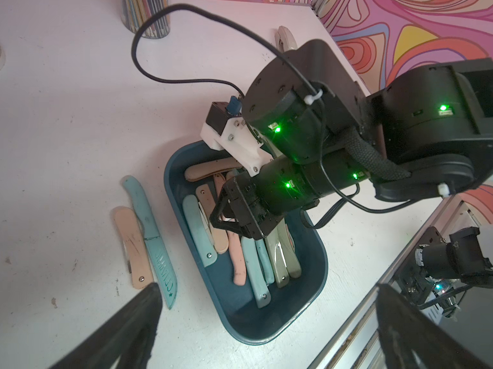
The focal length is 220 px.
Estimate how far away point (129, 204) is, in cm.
28.6
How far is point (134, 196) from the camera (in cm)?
28.5
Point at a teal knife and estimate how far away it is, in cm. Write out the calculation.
Pixel: (156, 250)
Endpoints: (129, 176), (174, 300)
Size in the image = √((174 - 129)² + (300 - 176)²) = 132 px
Physical size ≈ 16.2 cm
Depth = focal length × physical size / size in the image = 220 × 16.2 / 132 = 27.0 cm
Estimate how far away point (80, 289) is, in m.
0.236
